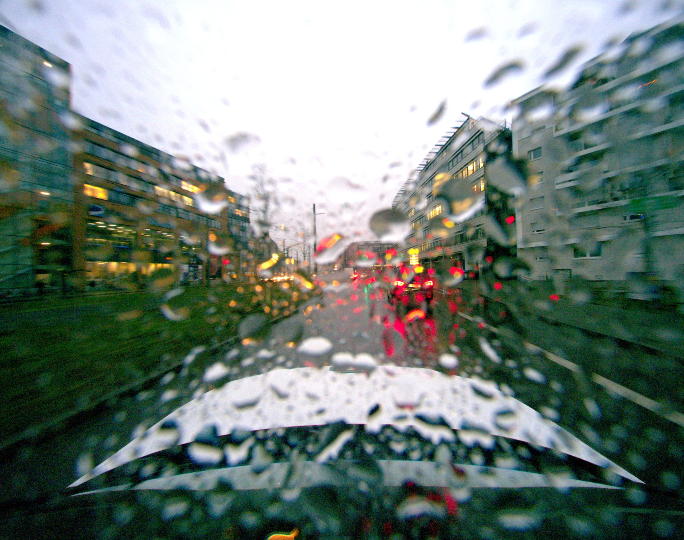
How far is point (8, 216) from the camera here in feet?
92.1

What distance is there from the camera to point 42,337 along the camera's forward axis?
655 cm

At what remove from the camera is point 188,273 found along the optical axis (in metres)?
54.6

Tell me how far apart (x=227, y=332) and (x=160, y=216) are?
54.0 metres

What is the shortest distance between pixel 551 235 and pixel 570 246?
6.58 feet

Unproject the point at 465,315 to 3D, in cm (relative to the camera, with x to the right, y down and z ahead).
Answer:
(405, 159, 875)

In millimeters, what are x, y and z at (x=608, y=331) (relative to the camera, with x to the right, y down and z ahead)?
(5993, 1412, 5850)

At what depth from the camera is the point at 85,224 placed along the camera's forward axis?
1454 inches

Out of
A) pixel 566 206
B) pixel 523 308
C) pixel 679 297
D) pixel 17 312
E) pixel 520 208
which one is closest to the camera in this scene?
pixel 679 297

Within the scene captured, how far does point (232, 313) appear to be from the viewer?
30.5 ft

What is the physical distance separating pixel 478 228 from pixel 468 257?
690cm

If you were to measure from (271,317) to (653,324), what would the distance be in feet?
33.0

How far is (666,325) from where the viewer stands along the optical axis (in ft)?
20.1

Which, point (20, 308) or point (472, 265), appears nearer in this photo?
point (20, 308)

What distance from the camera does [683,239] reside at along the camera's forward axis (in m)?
21.0

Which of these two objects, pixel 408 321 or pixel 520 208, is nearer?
pixel 408 321

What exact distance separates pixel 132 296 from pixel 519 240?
129 ft

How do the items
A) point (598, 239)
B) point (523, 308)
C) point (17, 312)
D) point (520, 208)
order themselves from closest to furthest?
1. point (523, 308)
2. point (17, 312)
3. point (598, 239)
4. point (520, 208)

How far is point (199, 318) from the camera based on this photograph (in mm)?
8604

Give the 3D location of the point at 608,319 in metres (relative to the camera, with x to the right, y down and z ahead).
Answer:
(7.07, 1.36, 6.91)

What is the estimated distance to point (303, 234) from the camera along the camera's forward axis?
70.6 feet

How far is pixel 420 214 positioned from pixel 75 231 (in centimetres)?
5718
